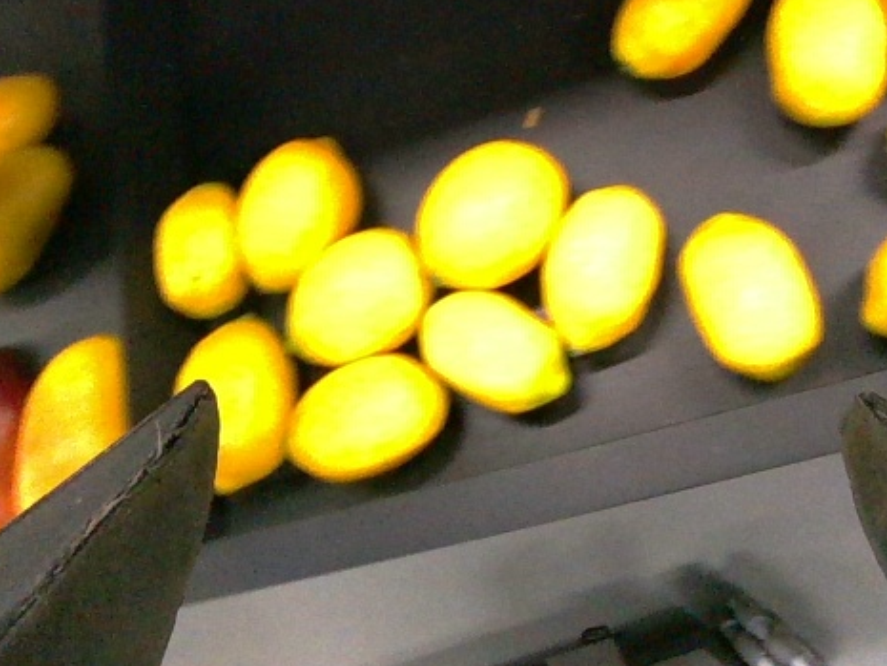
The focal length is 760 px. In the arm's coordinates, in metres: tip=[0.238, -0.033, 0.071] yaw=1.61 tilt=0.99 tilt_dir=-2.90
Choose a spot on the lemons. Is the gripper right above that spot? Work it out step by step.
Lemons: at (491, 212)
Spot straight below the gripper: (656, 543)
Gap right in the picture: about -0.061 m
Gap up in the picture: about 0.145 m
Picture right, in the arm's axes = (cos(yaw), sin(yaw)) = (cos(1.61), sin(1.61)) = (-0.039, 0.999)
Picture up, in the arm's axes = (-sin(yaw), cos(yaw)) = (-0.999, -0.039)
Move = gap right * picture right + gap up * picture up = -0.061 * (-0.039, 0.999) + 0.145 * (-0.999, -0.039) = (-0.142, -0.067) m
Target = tip + move = (0.238, -0.033) + (-0.142, -0.067) = (0.096, -0.100) m
Distance to move = sqrt((-0.142)^2 + (-0.067)^2) = 0.157 m
Lined up (within 0.02 m)? 0.157 >= 0.02, so no
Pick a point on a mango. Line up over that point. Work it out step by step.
Mango: at (73, 416)
Spot straight below the gripper: (656, 543)
Gap right in the picture: about -0.283 m
Gap up in the picture: about 0.056 m
Picture right, in the arm's axes = (cos(yaw), sin(yaw)) = (cos(1.61), sin(1.61)) = (-0.039, 0.999)
Picture up, in the arm's axes = (-sin(yaw), cos(yaw)) = (-0.999, -0.039)
Move = gap right * picture right + gap up * picture up = -0.283 * (-0.039, 0.999) + 0.056 * (-0.999, -0.039) = (-0.045, -0.285) m
Target = tip + move = (0.238, -0.033) + (-0.045, -0.285) = (0.193, -0.318) m
Distance to move = sqrt((-0.045)^2 + (-0.285)^2) = 0.289 m
Lined up before the move (within 0.02 m)? 0.289 >= 0.02, so no
